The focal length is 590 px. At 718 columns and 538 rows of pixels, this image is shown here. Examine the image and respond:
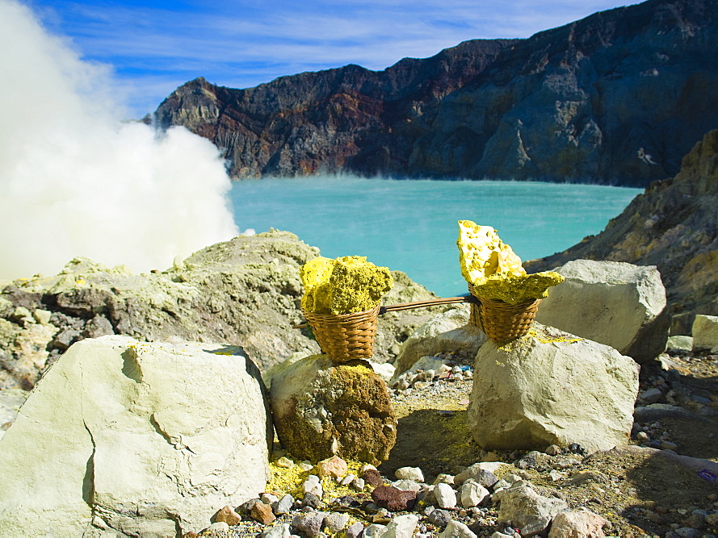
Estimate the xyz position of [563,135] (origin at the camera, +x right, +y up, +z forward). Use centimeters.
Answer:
(1233, 809, 3551)

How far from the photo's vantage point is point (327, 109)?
49190 mm

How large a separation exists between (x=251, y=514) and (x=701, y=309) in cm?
554

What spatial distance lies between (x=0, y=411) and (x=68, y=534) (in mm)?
2187

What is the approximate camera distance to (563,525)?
176cm

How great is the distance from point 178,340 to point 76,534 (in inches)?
36.5

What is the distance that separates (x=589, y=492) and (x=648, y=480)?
25cm

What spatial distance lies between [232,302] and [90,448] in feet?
12.7

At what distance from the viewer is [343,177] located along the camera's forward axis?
157 ft

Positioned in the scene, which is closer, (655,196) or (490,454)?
(490,454)

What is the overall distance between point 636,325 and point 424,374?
1328 millimetres

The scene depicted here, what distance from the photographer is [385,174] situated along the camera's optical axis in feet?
153

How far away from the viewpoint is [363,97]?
4994cm

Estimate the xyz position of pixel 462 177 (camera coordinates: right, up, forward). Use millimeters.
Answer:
(7265, 6414, 41449)

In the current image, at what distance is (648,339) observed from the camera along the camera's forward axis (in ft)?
11.9

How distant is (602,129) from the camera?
1364 inches

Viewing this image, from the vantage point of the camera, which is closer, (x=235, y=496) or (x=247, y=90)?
(x=235, y=496)

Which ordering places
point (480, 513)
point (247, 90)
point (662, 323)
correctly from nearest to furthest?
point (480, 513), point (662, 323), point (247, 90)

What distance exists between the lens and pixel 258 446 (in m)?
2.35

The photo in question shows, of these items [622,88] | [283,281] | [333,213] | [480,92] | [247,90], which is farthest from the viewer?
[247,90]

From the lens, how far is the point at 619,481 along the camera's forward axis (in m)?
2.15

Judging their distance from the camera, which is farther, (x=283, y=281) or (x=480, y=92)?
(x=480, y=92)

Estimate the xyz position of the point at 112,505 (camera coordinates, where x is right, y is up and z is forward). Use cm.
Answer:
(-82, -79, 198)
